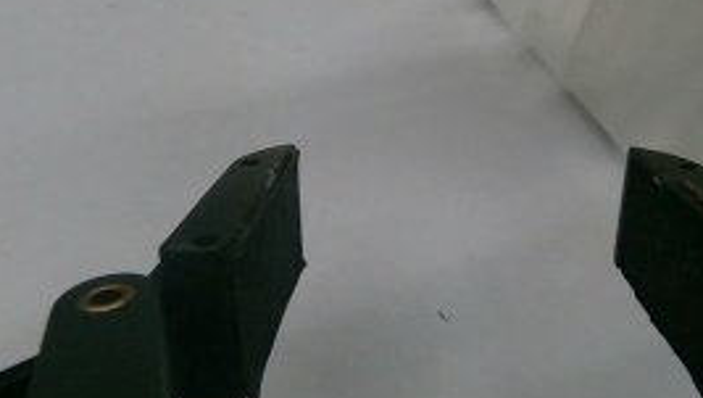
Input: At what distance from the camera does pixel (683,296) appear? Give it in centimetres.
Output: Pixel (683,296) sits about 8.0 cm away.
Input: Pixel (233,270) or pixel (385,264), which one's closer?
Output: It's pixel (233,270).
Input: If I drew a straight line from pixel (106,196) to pixel (683,296), how long would it be? Give it in centimetres.
Output: Around 16.5 cm.
Input: Estimate the extra distance from the camera to pixel (233,59) compared with pixel (106,196). Give it in centimetres.
Output: That's about 3.3 cm.
Input: Relative to the camera, is pixel (138,67) nearer than pixel (309,275)? Return a boolean.
Output: false
